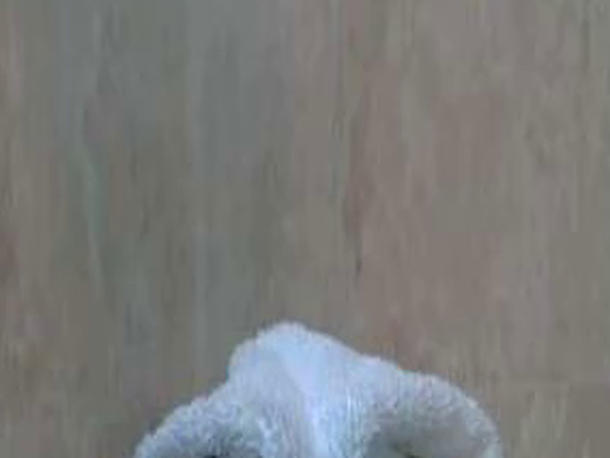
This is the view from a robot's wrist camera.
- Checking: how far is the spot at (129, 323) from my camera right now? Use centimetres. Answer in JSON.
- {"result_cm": 36.3}
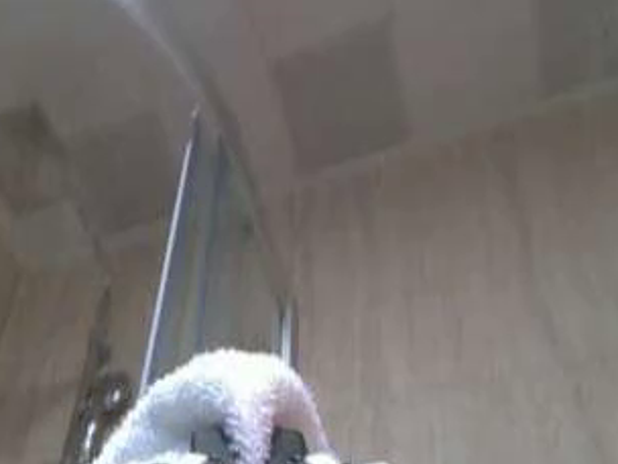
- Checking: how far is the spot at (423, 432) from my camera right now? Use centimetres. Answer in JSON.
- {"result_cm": 127.5}
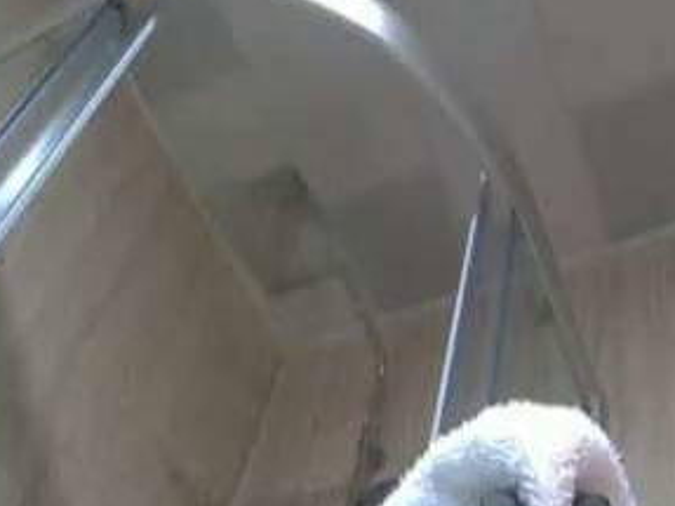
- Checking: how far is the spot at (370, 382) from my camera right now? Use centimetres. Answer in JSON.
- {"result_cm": 184.0}
